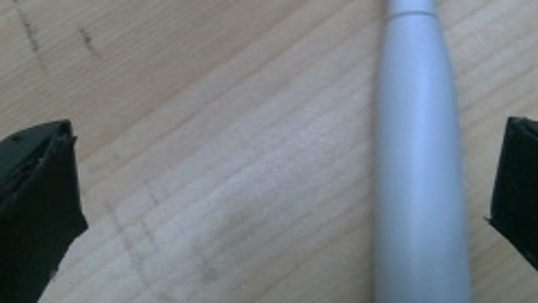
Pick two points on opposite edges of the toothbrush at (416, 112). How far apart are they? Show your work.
Real size ≈ 2.3 cm
Endpoints: (377, 112), (456, 112)
Apparent size = 456 - 377 = 79 px
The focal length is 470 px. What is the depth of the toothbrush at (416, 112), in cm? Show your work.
Distance from the camera = focal length · real size / apparent size = 470 · 2.3 / 79 = 13.7 cm
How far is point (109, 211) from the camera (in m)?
0.17
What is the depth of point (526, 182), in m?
0.09
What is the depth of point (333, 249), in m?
0.15
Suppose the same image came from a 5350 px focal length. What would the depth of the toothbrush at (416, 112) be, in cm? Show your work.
Distance from the camera = focal length · real size / apparent size = 5350 · 2.3 / 79 = 155.8 cm
